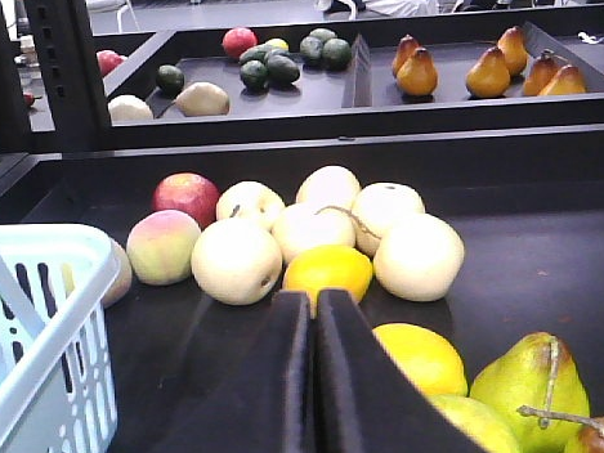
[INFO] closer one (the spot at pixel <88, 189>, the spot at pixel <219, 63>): the spot at pixel <88, 189>
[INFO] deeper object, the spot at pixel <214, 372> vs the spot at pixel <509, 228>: the spot at pixel <509, 228>
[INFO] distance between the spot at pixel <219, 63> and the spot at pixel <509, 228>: 956 mm
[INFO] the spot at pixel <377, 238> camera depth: 636 mm
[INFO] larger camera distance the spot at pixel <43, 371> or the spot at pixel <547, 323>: the spot at pixel <547, 323>
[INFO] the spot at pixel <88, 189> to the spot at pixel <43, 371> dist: 540 mm
